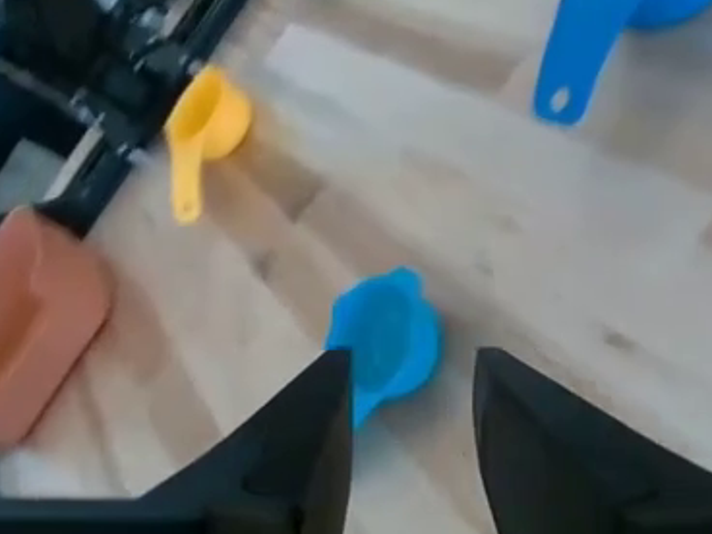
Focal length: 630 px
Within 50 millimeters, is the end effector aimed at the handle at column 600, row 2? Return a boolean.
False
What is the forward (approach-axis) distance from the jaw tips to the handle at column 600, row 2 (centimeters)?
Approximately 21.5 centimeters.
